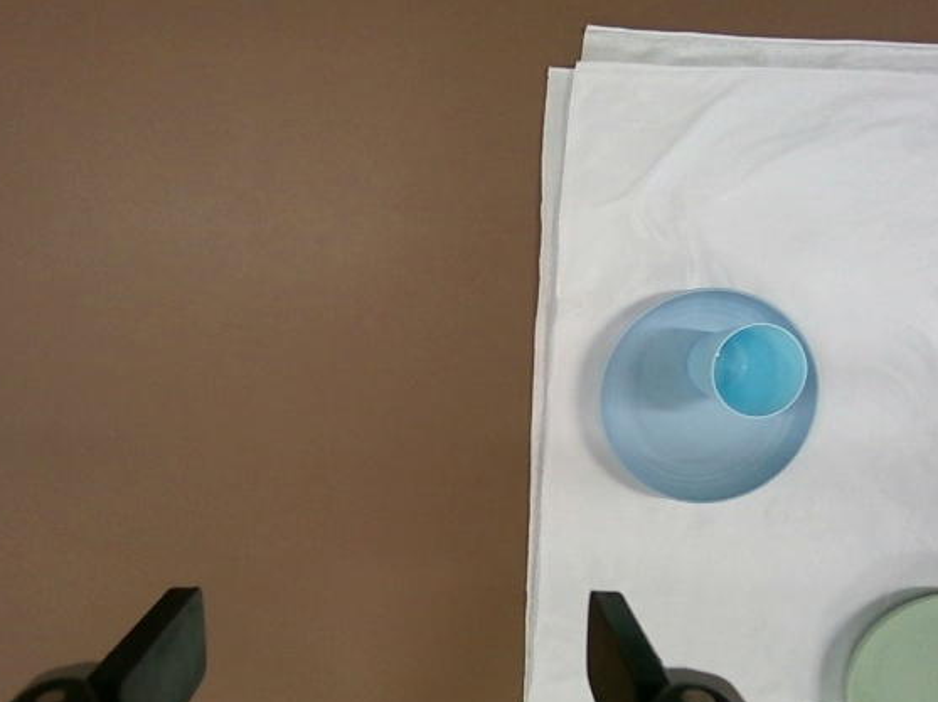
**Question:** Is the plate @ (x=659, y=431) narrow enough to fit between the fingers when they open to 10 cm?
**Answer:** no

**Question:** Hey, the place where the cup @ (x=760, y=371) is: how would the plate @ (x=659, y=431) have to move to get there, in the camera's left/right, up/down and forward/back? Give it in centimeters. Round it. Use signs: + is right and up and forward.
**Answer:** (+7, +6, -4)

